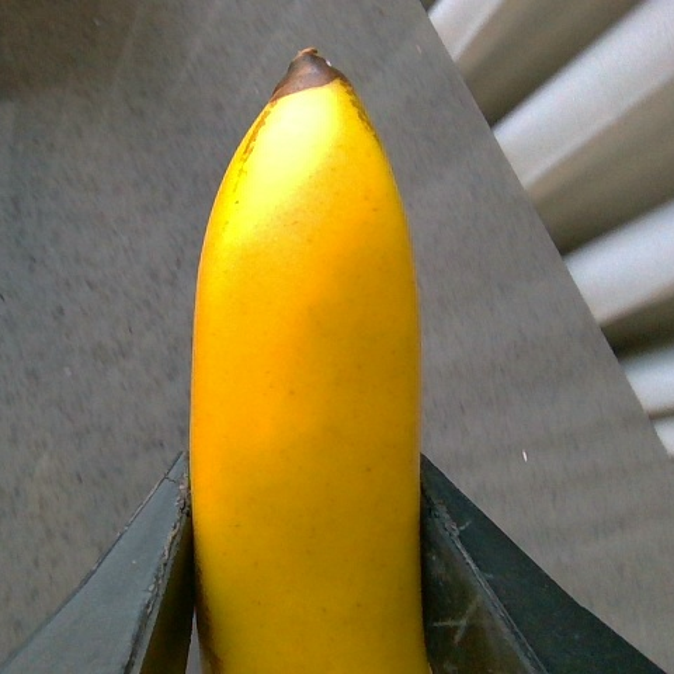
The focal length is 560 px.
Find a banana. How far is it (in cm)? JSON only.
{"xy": [308, 423], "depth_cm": 7.3}
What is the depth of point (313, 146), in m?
0.076
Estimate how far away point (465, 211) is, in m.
0.436
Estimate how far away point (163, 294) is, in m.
0.302
